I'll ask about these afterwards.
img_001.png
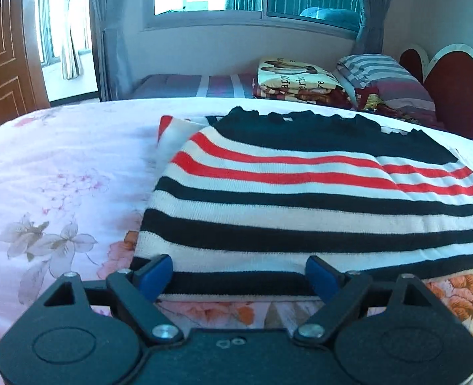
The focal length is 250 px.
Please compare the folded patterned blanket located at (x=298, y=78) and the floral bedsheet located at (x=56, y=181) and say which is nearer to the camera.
the floral bedsheet

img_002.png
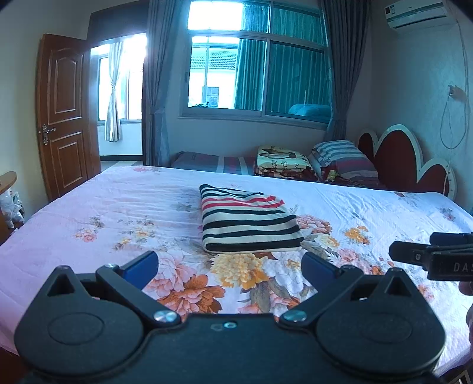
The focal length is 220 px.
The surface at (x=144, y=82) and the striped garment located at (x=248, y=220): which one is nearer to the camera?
the striped garment located at (x=248, y=220)

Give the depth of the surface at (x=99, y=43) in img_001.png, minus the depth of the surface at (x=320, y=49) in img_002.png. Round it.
-55 centimeters

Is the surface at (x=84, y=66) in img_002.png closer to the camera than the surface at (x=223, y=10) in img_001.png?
nope

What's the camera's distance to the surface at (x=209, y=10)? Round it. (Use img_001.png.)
approximately 138 centimeters

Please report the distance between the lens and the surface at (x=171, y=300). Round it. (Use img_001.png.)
approximately 14 centimeters

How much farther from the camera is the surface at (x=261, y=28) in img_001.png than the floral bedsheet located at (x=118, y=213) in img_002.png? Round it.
93 centimeters

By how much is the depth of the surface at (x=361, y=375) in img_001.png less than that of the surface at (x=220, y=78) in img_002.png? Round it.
207 centimeters

